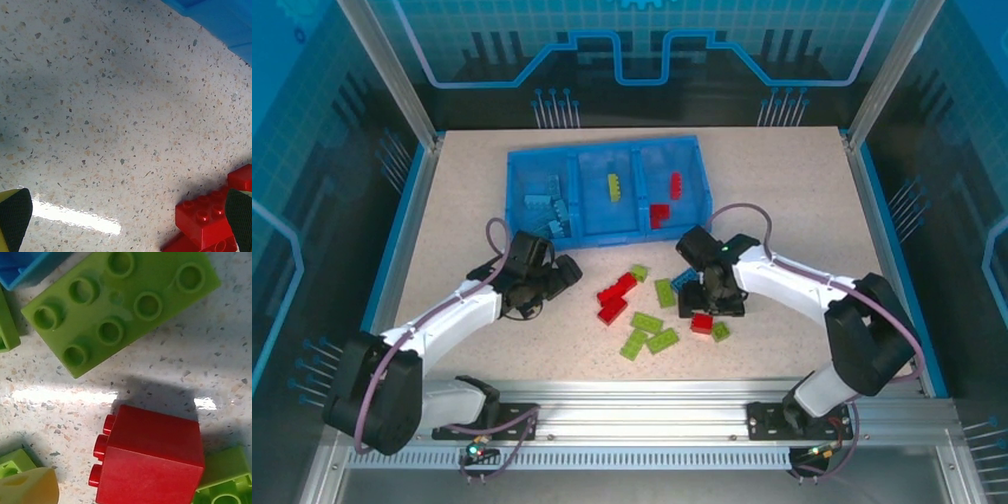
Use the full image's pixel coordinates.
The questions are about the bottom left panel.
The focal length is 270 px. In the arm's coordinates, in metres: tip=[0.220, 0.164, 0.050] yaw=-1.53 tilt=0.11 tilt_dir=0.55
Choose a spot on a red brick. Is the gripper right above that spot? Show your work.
Red brick: pixel (149, 462)
Going straight down, the gripper lands at: (161, 457)
Error right in the picture ≈ -0.005 m
Error up in the picture ≈ -0.002 m
Picture right, in the arm's axes = (cos(yaw), sin(yaw)) = (cos(-1.53), sin(-1.53)) = (0.041, -0.999)
Picture up, in the arm's axes = (-sin(yaw), cos(yaw)) = (0.999, 0.041)
Move = error right * picture right + error up * picture up = -0.005 * (0.041, -0.999) + (-0.002) * (0.999, 0.041) = (-0.002, 0.005) m
Target = tip + move = (0.220, 0.164) + (-0.002, 0.005) = (0.218, 0.169) m
Length of the move = sqrt((-0.002)^2 + 0.005^2) = 0.005 m
Lined up (within 0.02 m)? 0.005 < 0.02, so yes
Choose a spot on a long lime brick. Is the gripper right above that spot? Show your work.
Long lime brick: pixel (121, 293)
Going straight down, the gripper lands at: (161, 457)
Error right in the picture ≈ -0.014 m
Error up in the picture ≈ 0.061 m
Picture right, in the arm's axes = (cos(yaw), sin(yaw)) = (cos(-1.53), sin(-1.53)) = (0.041, -0.999)
Picture up, in the arm's axes = (-sin(yaw), cos(yaw)) = (0.999, 0.041)
Move = error right * picture right + error up * picture up = -0.014 * (0.041, -0.999) + 0.061 * (0.999, 0.041) = (0.060, 0.016) m
Target = tip + move = (0.220, 0.164) + (0.060, 0.016) = (0.280, 0.180) m
Length of the move = sqrt(0.060^2 + 0.016^2) = 0.062 m
Lined up (within 0.02 m)? 0.062 >= 0.02, so no
